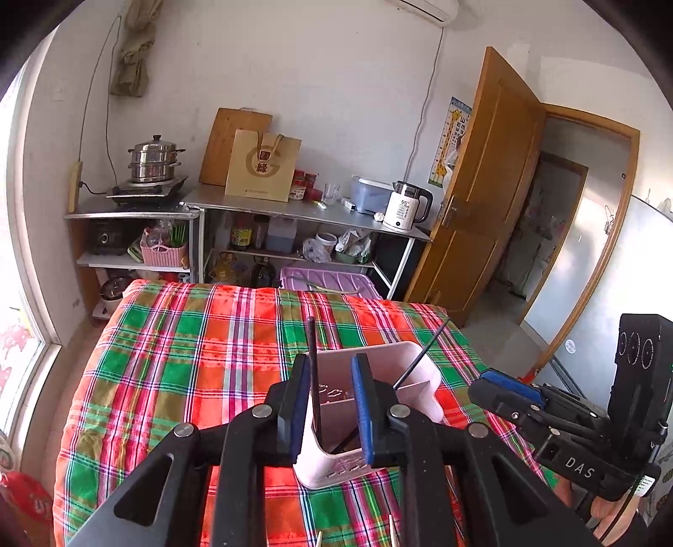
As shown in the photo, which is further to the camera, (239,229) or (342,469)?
(239,229)

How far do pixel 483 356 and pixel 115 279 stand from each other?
100.01 inches

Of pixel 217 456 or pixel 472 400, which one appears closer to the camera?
pixel 217 456

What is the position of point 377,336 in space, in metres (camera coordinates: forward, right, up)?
(0.510, 0.088, -0.084)

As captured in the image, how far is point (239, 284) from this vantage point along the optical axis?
4.791 ft

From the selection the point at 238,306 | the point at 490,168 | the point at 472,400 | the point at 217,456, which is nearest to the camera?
the point at 217,456

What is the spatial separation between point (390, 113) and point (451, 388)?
1501 mm

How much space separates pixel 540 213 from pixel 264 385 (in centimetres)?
396.6

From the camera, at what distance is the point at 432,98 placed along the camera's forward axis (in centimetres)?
120.5

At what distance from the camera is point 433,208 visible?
1578 millimetres

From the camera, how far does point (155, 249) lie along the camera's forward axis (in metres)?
0.91

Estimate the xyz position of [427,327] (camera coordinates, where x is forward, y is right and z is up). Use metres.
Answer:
(0.578, 0.222, -0.077)

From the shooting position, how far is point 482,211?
1.29 metres

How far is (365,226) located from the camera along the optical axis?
1.15 m

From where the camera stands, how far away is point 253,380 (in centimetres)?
34.6

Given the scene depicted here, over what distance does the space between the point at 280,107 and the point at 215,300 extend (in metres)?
1.21

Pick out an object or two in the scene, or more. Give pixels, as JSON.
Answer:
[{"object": "black chopstick", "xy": [313, 378]}]
